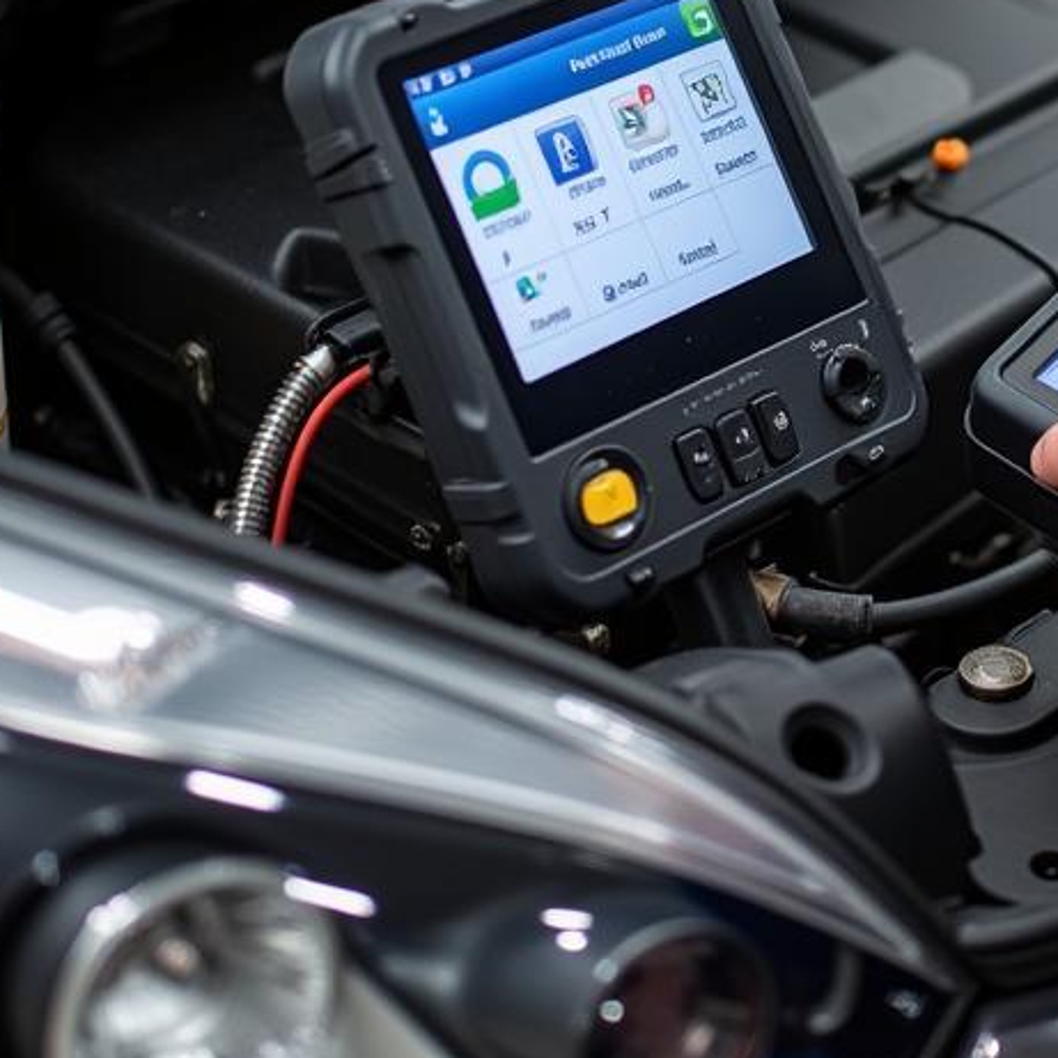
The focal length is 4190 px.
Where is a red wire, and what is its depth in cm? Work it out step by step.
Location: (306, 448)
Edge pixels: (274, 545), (366, 361)
Size in the image = sqrt((366 - 274)^2 + (545 - 361)^2) = 206 px
Real size ≈ 6.6 cm
Distance from the camera = focal length * real size / size in the image = 4190 * 6.6 / 206 = 134.2 cm
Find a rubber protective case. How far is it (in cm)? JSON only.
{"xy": [455, 336], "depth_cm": 127.2}
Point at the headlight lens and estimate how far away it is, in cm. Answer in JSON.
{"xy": [191, 1013], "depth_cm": 114.5}
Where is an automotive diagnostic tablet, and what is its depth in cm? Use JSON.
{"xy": [604, 258], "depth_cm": 131.5}
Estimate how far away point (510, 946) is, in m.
1.14
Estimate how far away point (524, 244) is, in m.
1.30
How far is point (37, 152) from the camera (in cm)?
155.0
